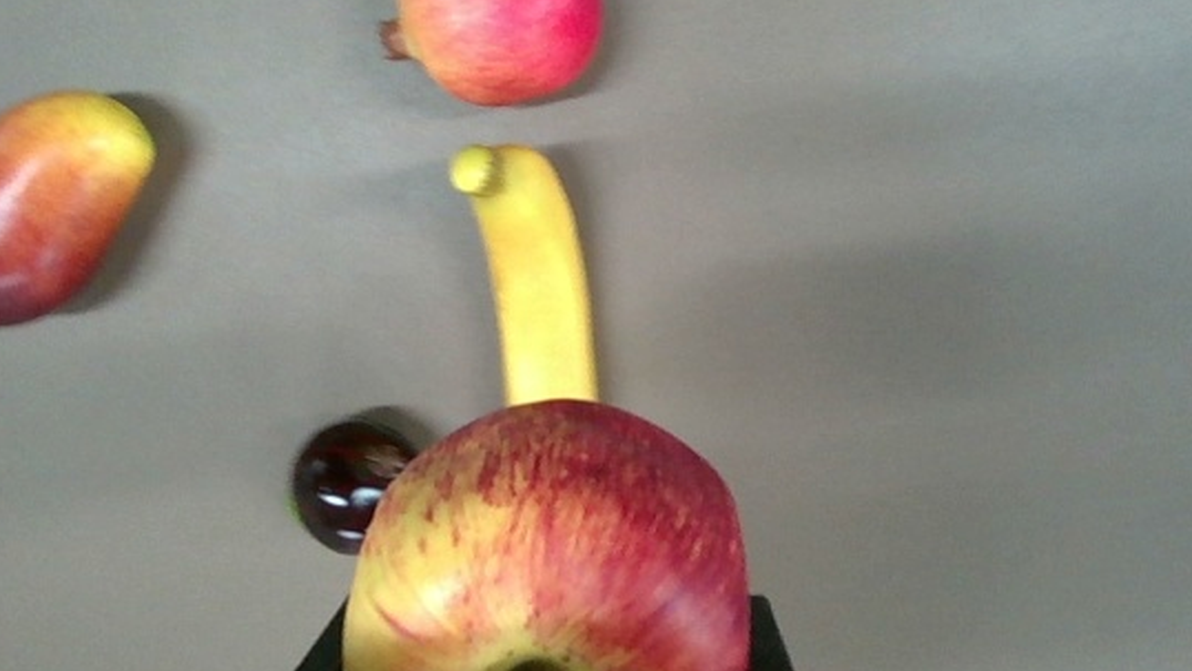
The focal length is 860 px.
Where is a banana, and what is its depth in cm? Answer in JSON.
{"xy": [517, 193], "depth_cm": 32.5}
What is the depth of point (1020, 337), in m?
0.40
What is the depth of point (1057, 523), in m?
0.42
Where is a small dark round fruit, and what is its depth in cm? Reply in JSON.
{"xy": [348, 461], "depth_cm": 37.0}
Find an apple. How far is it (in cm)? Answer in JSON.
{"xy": [546, 636], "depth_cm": 12.1}
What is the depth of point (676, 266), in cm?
39.6
